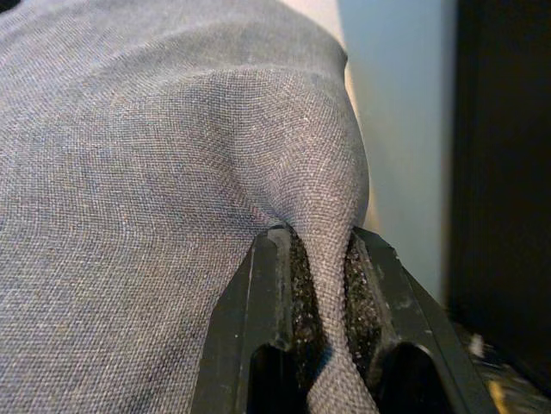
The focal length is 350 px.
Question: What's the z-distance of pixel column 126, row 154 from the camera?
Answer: around 10.2 centimeters

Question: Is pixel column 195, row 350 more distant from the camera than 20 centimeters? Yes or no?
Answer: no

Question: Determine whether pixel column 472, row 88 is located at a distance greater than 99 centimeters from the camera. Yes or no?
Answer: no

